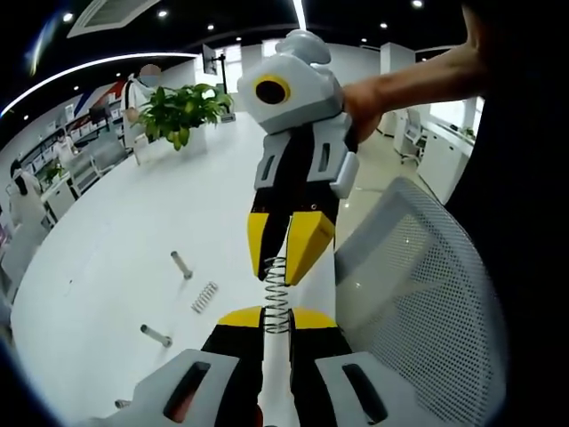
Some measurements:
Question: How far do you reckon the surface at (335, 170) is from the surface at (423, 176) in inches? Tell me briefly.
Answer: Estimated: 110.3 inches.

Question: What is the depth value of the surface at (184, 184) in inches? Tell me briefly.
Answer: Around 20.0 inches.

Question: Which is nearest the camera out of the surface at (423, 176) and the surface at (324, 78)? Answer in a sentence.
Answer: I'd say the surface at (324, 78).

